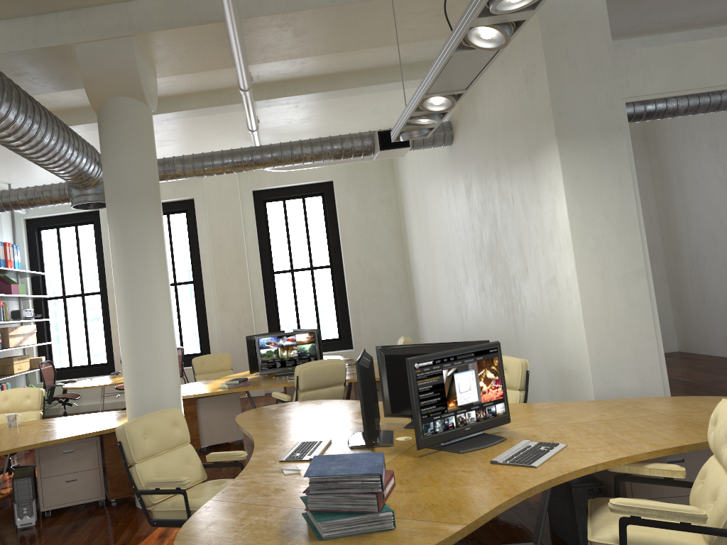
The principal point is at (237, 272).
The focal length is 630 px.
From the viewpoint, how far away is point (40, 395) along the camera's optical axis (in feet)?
24.4

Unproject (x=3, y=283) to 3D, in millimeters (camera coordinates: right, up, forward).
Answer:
(-4044, -190, 10889)

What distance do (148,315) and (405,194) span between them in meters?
7.04

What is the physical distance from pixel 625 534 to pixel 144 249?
4.12m

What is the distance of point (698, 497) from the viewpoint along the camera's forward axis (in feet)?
9.25

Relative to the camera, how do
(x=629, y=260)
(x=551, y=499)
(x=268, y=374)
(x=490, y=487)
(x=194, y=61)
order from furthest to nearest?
(x=268, y=374) → (x=194, y=61) → (x=629, y=260) → (x=551, y=499) → (x=490, y=487)

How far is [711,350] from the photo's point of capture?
10.6m

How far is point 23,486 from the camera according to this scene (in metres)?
5.48

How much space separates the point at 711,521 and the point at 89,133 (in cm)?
833

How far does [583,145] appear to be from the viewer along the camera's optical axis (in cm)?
513

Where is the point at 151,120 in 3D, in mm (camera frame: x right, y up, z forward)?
(-813, 1436, 5939)

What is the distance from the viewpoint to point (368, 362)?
3939mm

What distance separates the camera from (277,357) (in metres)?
8.16

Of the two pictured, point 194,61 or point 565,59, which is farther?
point 194,61

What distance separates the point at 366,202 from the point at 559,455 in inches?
363

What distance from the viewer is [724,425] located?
106 inches

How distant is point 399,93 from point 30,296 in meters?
7.17

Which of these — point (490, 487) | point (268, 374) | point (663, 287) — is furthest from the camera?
point (663, 287)

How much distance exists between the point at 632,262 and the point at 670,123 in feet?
25.7

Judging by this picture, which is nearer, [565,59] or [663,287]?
[565,59]

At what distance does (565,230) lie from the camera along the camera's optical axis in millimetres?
5182

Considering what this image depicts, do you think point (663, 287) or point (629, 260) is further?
point (663, 287)

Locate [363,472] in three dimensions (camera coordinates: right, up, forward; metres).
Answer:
(0.50, -0.80, 2.51)
